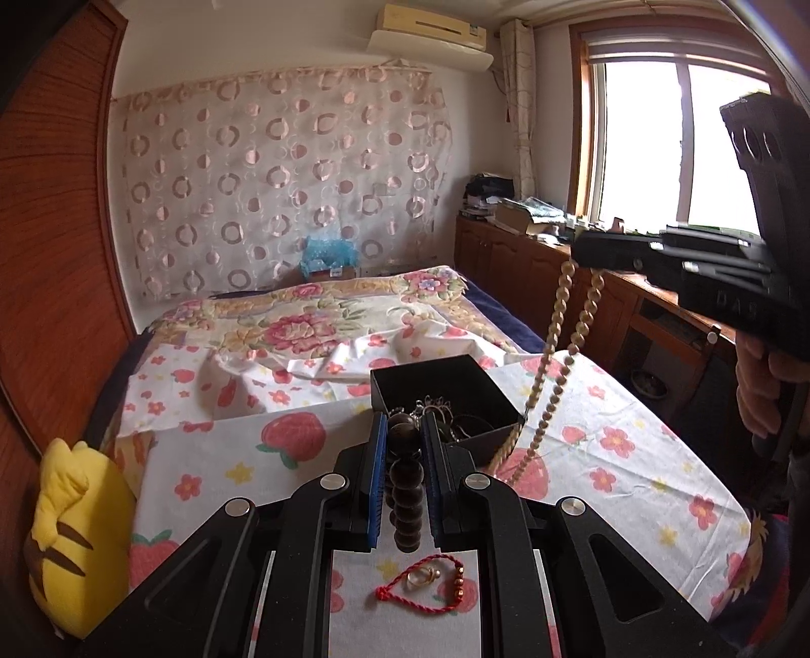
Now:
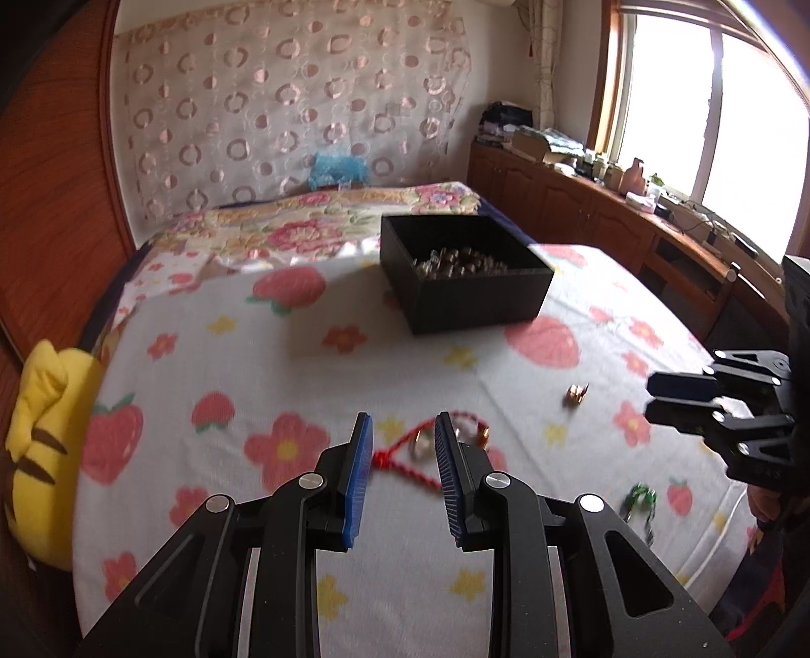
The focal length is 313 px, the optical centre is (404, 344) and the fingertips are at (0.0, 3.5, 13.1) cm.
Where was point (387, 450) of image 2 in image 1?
[385, 585]
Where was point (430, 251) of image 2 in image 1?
[415, 401]
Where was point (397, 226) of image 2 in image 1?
[381, 381]
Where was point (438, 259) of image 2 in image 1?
[422, 409]
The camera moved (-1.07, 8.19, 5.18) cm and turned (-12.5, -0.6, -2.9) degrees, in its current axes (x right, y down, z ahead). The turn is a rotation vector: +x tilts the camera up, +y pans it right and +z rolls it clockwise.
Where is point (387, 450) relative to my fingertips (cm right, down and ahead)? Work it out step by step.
Same point in image 1: (385, 585)
Lens distortion: too large to triangulate
Estimated depth ≈ 18.1 cm
Right of the camera ≈ -1.1 cm
Down from the camera ≈ 6.4 cm
Offset = (right, down, depth) - fingertips = (-1.1, 6.4, 18.1) - (0.0, 3.5, 13.1) = (-1.1, 2.9, 5.0) cm
If I closed now, would that point be between the fingertips? no
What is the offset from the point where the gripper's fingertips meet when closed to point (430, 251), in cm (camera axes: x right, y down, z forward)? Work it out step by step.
Same point in image 1: (415, 401)
Lens distortion: small
Without the rotation = (415, 401) rotated by (12.5, 0.6, 2.9) degrees = (417, 333)
Disparity in y = 333 - 251 = 82 px
Pixels from centre = 333 - 344 = -11 px
Depth = (focal length × move down - pixels from centre × move ahead) / disparity = (313 × 8.19 - (-11) × 5.18) / 82 = (2563.47 - (-56.98)) / 82 = 2620.45 / 82 = 32.0 cm
Right of the camera ≈ 2.7 cm
Down from the camera ≈ -9.8 cm
Offset = (right, down, depth) - fingertips = (2.7, -9.8, 32.0) - (0.0, 3.5, 13.1) = (2.7, -13.3, 18.9) cm
If I closed now, would that point be between the fingertips? no
